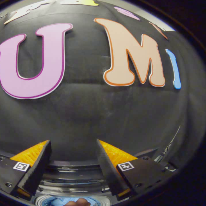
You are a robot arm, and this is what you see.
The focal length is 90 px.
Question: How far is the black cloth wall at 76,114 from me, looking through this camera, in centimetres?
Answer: 28 centimetres

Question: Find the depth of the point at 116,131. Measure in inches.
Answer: 13 inches

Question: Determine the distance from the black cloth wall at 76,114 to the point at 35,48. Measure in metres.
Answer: 0.29 metres

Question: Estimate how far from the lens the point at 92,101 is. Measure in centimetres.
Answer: 28 centimetres

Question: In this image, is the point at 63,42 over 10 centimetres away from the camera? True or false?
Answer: true

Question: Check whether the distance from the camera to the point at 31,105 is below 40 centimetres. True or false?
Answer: true

